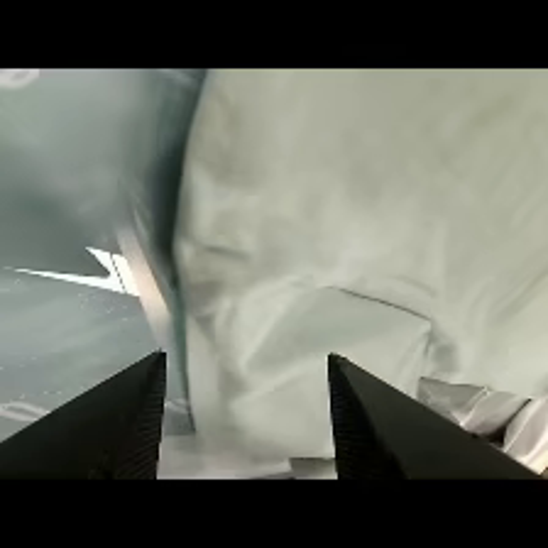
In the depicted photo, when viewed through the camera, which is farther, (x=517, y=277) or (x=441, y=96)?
(x=517, y=277)

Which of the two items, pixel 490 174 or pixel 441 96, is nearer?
pixel 441 96

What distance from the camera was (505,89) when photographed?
0.23 meters

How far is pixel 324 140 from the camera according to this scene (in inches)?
7.59

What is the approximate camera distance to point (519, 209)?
1.019ft

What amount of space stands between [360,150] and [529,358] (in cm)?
42.4

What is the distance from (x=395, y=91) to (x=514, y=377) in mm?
458

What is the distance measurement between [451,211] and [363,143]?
8.8 cm

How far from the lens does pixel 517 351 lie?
0.51m

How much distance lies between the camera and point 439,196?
256 mm

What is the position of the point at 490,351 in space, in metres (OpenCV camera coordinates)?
(0.187, 0.054, 0.468)

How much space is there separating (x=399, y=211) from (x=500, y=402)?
45.3 cm

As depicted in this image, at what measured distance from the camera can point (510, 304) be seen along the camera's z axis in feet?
1.36

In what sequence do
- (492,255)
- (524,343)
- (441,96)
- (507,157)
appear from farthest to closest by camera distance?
(524,343) → (492,255) → (507,157) → (441,96)

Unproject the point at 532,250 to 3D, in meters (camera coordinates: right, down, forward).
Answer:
(0.170, -0.020, 0.361)

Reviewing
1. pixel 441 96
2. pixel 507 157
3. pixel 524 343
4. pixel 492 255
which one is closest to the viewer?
pixel 441 96

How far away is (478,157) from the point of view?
9.84 inches

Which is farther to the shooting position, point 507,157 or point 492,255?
point 492,255

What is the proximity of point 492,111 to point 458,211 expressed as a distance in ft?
0.18

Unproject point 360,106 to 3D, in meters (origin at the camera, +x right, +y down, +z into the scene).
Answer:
(0.034, -0.057, 0.190)

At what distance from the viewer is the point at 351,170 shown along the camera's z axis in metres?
0.21

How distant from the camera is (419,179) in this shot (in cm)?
23.8

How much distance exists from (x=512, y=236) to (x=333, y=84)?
197mm
